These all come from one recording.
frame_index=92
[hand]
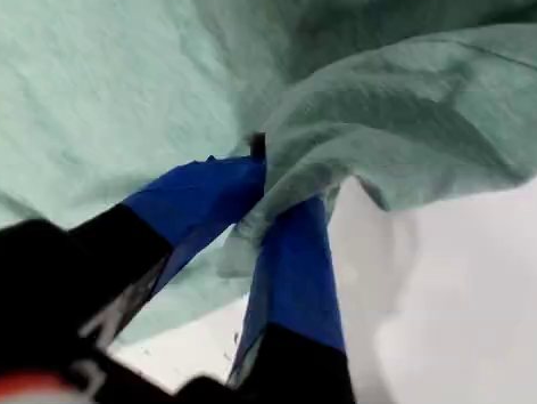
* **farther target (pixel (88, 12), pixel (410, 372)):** Pixel (410, 372)
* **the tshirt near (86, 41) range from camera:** 25 centimetres
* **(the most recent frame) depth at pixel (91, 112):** 26 centimetres
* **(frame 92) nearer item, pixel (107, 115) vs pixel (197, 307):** Pixel (107, 115)
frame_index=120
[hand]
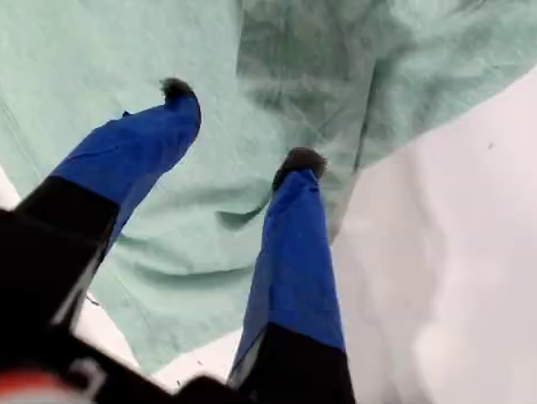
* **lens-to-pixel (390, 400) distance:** 32 centimetres
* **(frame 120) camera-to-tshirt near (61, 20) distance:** 29 centimetres
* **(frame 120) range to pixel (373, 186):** 27 centimetres
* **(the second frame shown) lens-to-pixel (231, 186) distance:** 30 centimetres
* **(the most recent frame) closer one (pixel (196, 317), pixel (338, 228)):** Pixel (338, 228)
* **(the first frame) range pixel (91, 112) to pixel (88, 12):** 5 centimetres
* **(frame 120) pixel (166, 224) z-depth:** 32 centimetres
